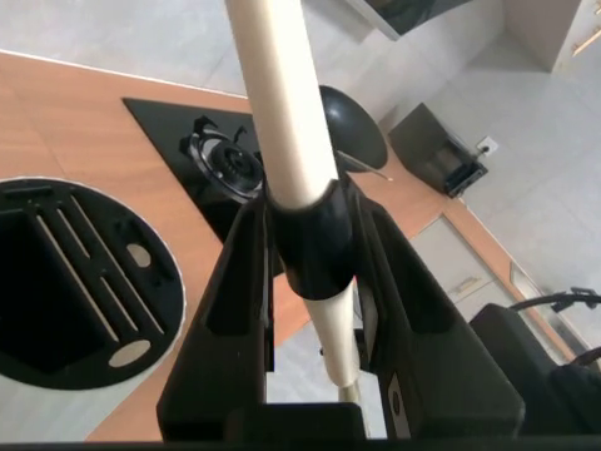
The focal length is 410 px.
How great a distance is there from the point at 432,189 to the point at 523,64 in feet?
2.112

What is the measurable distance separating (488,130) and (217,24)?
4.665ft

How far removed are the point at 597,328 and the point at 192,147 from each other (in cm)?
168.4

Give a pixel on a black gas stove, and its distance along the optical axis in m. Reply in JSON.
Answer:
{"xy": [227, 149], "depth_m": 0.699}

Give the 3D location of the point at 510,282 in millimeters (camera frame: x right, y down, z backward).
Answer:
(804, 220, -1596)

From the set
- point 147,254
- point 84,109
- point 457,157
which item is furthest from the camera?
point 457,157

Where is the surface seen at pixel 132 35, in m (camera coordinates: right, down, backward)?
(-0.288, -0.324, -0.682)

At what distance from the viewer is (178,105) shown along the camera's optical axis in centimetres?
78.3

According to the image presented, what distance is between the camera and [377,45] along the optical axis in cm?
119.2

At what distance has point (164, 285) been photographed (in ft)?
0.801

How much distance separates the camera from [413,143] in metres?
1.666

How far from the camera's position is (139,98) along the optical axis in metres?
0.710

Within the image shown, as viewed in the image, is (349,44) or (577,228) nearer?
(349,44)

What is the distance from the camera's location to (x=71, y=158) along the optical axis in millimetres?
513

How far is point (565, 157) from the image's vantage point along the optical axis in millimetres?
1704

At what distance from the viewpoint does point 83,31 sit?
612 millimetres

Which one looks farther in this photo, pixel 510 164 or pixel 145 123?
pixel 510 164

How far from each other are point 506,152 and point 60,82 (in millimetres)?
1728
